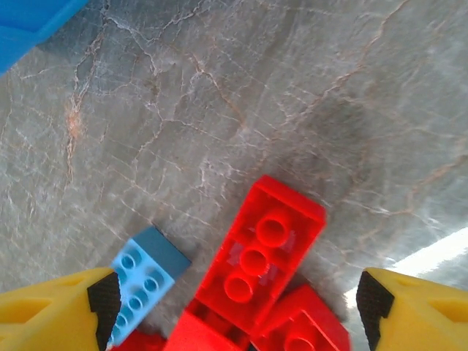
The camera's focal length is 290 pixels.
To be horizontally centred in the photo, the light blue four-stud lego at (148, 265) would need to move right.
Relative to the red lego at (278, 223), the gripper is on the left.
